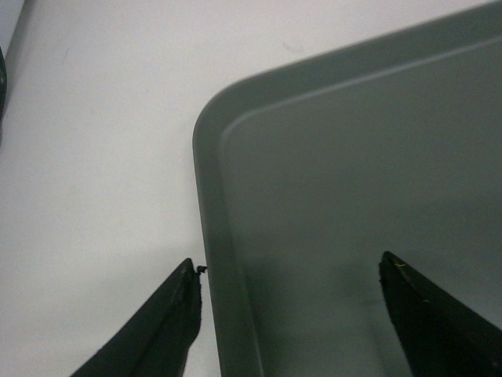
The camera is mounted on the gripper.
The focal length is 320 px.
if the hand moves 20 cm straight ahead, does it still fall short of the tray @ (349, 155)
nope
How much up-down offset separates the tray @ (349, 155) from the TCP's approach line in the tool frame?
up by 0.8 cm
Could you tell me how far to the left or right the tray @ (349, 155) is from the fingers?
right by 3.7 cm
